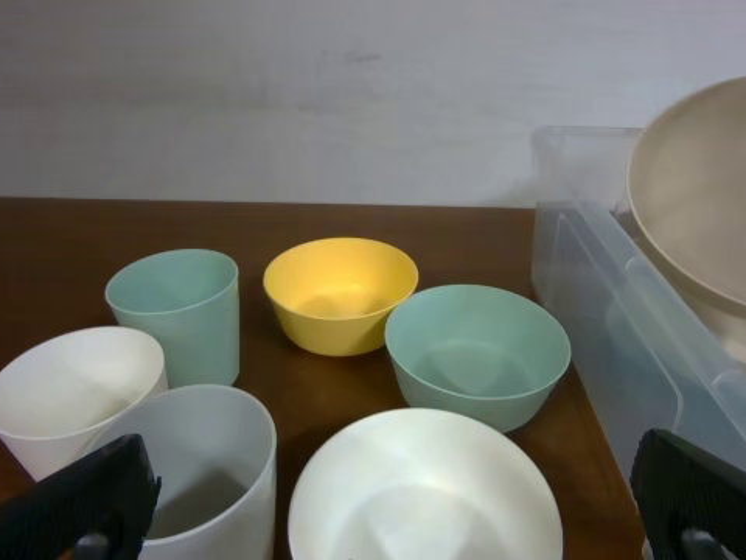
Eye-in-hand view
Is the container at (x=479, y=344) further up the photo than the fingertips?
Yes
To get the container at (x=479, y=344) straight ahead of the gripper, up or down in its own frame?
Down
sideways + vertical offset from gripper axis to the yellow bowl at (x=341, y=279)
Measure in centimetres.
Left: 5.2 centimetres, then down: 12.3 centimetres
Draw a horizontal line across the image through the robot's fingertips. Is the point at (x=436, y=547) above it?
No
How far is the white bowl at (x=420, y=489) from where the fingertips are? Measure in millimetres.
196 millimetres
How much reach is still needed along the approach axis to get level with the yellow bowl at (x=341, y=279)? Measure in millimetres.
331 millimetres
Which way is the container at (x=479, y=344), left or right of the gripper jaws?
Right
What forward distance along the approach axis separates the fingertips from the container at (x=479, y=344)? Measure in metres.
0.257 metres
